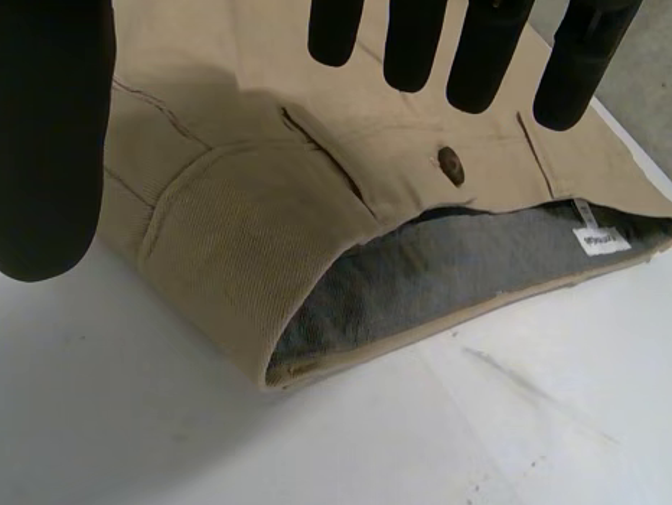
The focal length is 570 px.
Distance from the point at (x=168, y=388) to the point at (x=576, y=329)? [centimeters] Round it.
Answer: Approx. 20 cm.
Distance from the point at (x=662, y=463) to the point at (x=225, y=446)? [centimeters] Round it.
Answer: Approx. 20 cm.
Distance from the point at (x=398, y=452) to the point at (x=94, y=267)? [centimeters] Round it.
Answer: Approx. 10 cm.
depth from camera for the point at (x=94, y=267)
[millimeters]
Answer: Approx. 140 mm.
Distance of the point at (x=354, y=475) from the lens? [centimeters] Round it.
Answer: Approx. 15 cm.
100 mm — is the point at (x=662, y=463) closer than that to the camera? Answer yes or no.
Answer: No.
